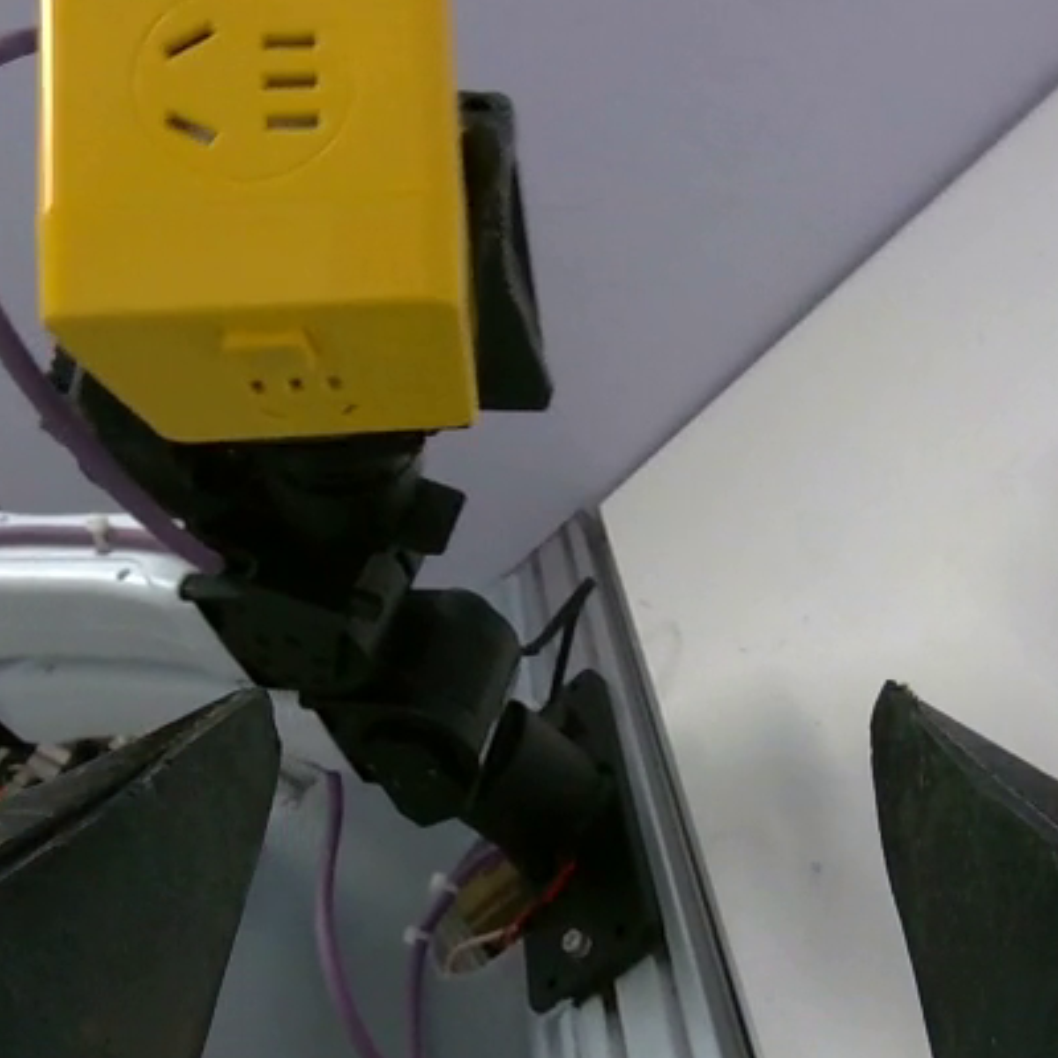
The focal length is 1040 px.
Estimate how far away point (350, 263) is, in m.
0.143
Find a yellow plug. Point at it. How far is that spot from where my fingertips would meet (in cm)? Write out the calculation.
Where the fingertips would meet: pixel (568, 719), depth ≈ 14.9 cm
Yellow plug: pixel (252, 212), depth ≈ 14.3 cm
Forward = object depth − fingertip depth = 14.3 − 14.9 = -0.6 cm
Right of the fingertips ≈ -4.4 cm
Down from the fingertips ≈ -7.1 cm
Distance = √(forward² + right² + down²) = √((-0.6)² + (-4.4)² + (-7.1)²) = 8.4 cm
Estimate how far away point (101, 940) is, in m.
0.100
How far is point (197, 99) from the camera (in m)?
0.145
